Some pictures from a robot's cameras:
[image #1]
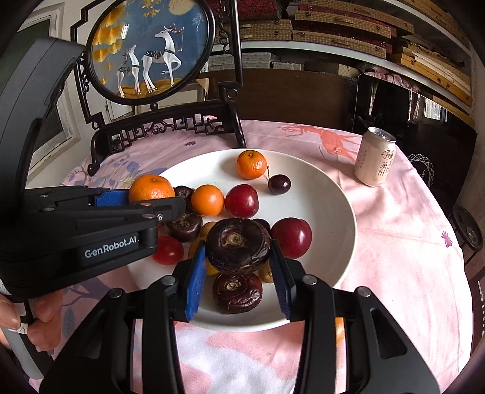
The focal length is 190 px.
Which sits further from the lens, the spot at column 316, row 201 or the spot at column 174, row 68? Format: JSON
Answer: {"result": "spot at column 174, row 68"}
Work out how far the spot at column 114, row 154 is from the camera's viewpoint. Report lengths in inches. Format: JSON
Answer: {"result_in": 16.0}
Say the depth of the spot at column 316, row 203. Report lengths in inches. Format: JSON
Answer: {"result_in": 8.7}
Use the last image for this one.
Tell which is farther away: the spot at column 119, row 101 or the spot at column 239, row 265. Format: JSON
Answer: {"result": "spot at column 119, row 101"}
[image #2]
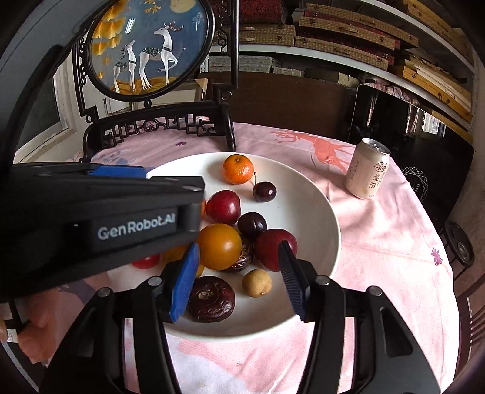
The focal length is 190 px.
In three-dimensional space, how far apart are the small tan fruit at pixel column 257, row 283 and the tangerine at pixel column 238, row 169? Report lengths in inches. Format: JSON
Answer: {"result_in": 6.2}
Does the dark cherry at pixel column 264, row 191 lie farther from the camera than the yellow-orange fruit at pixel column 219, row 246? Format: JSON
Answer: {"result": true}
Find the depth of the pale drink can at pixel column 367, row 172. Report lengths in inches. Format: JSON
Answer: {"result_in": 9.3}
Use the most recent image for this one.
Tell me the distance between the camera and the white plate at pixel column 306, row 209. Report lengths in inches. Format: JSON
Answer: {"result_in": 8.6}
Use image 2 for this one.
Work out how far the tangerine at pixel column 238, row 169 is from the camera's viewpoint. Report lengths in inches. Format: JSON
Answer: {"result_in": 9.9}
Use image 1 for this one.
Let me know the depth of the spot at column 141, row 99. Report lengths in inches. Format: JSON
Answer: {"result_in": 13.1}
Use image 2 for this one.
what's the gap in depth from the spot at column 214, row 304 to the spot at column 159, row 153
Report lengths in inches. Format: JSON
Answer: {"result_in": 9.8}
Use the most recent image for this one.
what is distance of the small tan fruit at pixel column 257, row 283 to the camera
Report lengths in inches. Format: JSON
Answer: {"result_in": 5.5}
